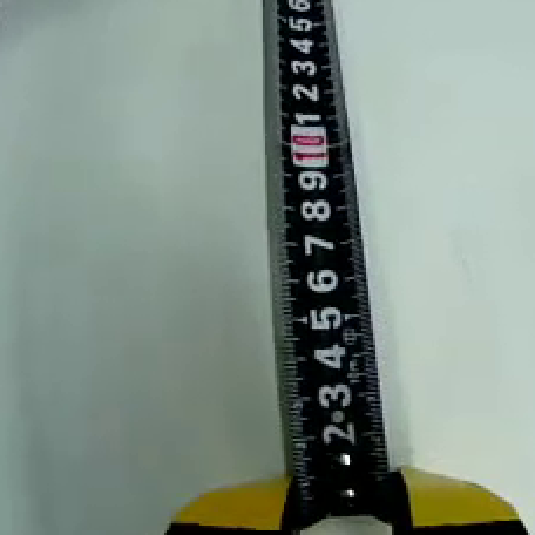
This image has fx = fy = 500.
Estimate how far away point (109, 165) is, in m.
0.159
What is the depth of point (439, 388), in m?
0.130
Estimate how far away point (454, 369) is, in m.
0.131
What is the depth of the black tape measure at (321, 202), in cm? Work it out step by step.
Actual size ≈ 2.3 cm
Edge pixels: (273, 208), (355, 198)
Apparent size = √((355 − 273)² + (208 − 198)²) = 83 px
Depth = focal length × actual size / apparent size = 500 × 2.3 / 83 = 13.9 cm
